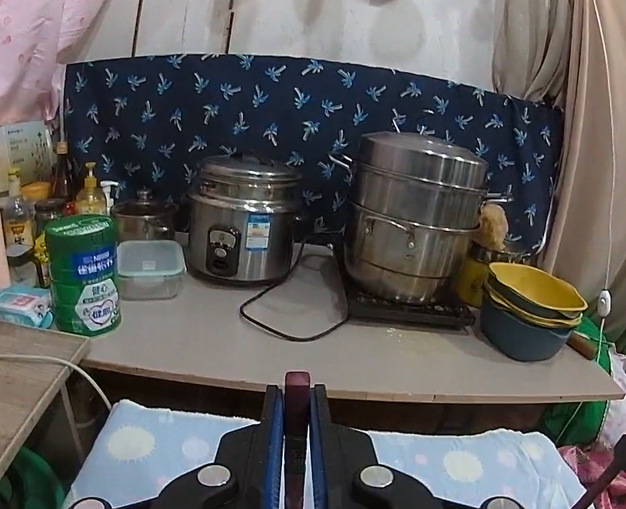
<question>Point x=332, y=402 is how far from the camera? Roughly is fine. Tell me briefly.</question>
<answer>Somewhere near 25 in.</answer>
<question>I'm wondering how far point x=497, y=76 is from point x=412, y=229. Roughly is fine. Tell me briefly.</question>
<answer>About 29 in, straight-line.</answer>
<question>Which one is farther, camera-wise: point x=146, y=468 or point x=497, y=76? Answer in a sentence.</question>
<answer>Point x=497, y=76 sits farther back.</answer>
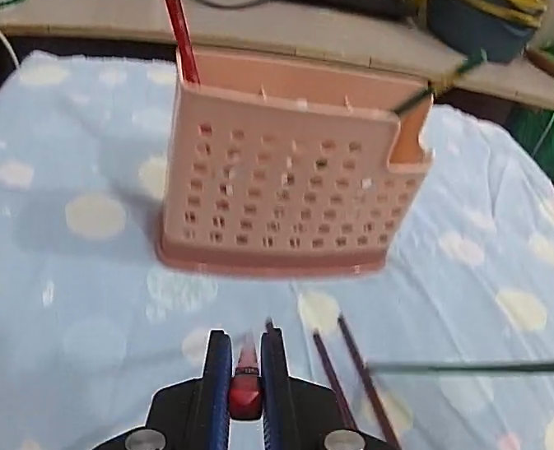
<question>The pink perforated utensil holder located at x=286, y=181 is how far from the camera? Roughly is fine. Tell me briefly.</question>
<answer>Somewhere near 13 in.</answer>
<question>I'm wondering how far the green chopstick located at x=511, y=368 is from the red chopstick located at x=174, y=8. Roughly is fine. Tell me briefly.</question>
<answer>About 13 in, straight-line.</answer>
<question>Which one is farther, camera-wise: the red chopstick located at x=174, y=8 or the green chopstick located at x=511, y=368? Answer in a sentence.</question>
<answer>The green chopstick sits farther back.</answer>
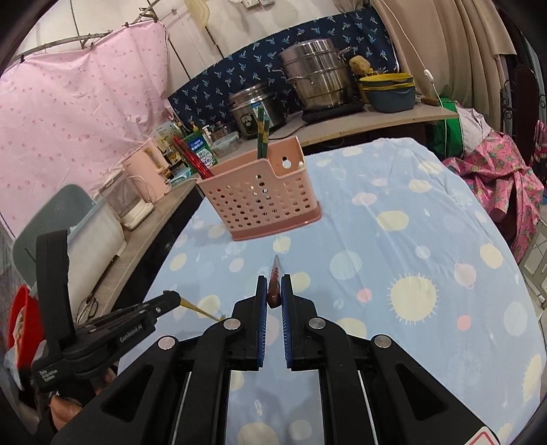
<question>Point x=168, y=280 is how far from the camera? Roughly is fine. Tell me briefly.</question>
<answer>Somewhere near 16 in.</answer>
<question>I'm wondering how far point x=168, y=280 is from point x=445, y=245. Roughly is fine. Tell me briefly.</question>
<answer>About 20 in, straight-line.</answer>
<question>Which one is farther, camera-wise: point x=445, y=245 or point x=161, y=345? Answer in a sentence.</question>
<answer>Point x=445, y=245 sits farther back.</answer>
